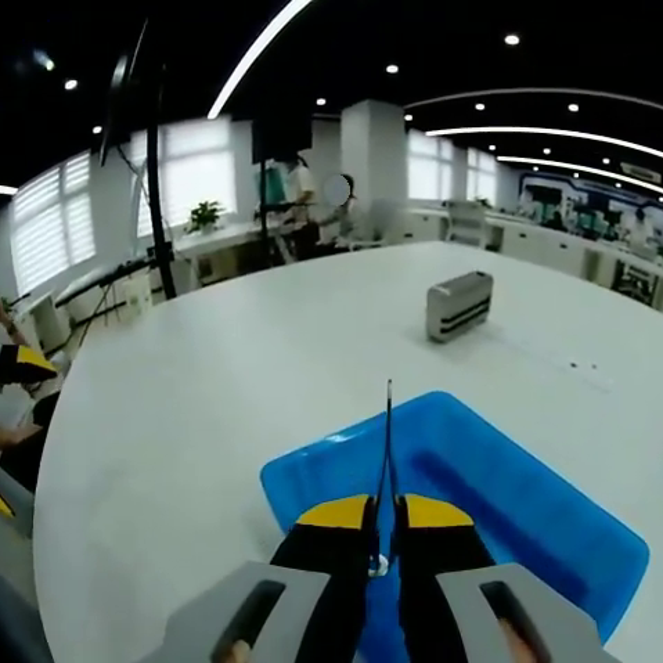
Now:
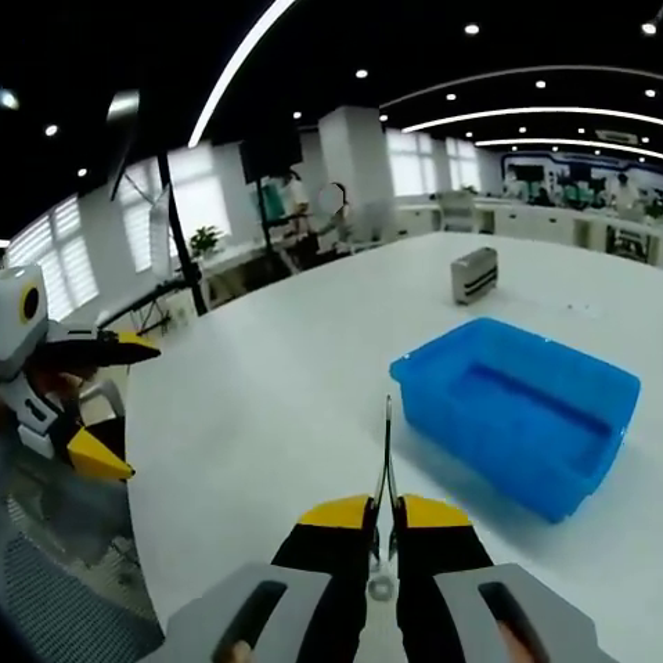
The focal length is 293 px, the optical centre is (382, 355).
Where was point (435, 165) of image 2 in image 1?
[453, 172]
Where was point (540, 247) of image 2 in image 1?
[547, 275]
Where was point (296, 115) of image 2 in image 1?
[320, 102]
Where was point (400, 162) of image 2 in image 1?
[418, 164]
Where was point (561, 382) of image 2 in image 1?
[535, 515]
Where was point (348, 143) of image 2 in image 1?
[367, 137]
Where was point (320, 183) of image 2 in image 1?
[327, 173]
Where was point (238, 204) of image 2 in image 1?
[244, 182]
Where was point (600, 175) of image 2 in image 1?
[617, 207]
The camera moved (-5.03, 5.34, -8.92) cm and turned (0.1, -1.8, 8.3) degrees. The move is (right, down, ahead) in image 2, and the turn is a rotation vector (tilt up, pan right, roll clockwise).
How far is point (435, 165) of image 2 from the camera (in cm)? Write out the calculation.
Same point in image 1: (453, 172)
Lens distortion: too large to triangulate
Estimated depth ~ 510.0 cm
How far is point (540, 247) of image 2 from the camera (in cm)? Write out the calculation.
Same point in image 1: (547, 275)
Lens distortion: too large to triangulate
Estimated depth ~ 75.3 cm
